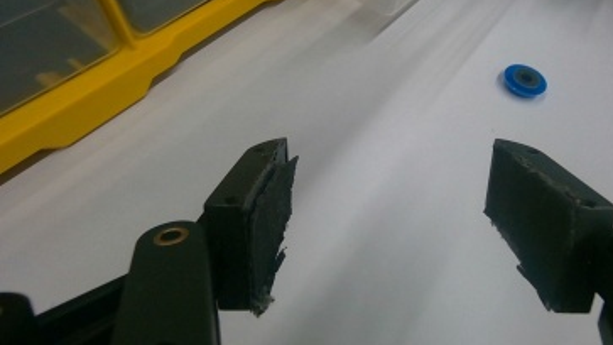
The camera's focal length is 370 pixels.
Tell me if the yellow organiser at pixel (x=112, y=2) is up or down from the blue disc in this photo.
up
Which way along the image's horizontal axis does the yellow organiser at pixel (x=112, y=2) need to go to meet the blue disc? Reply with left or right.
right
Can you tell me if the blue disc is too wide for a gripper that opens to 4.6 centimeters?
No.
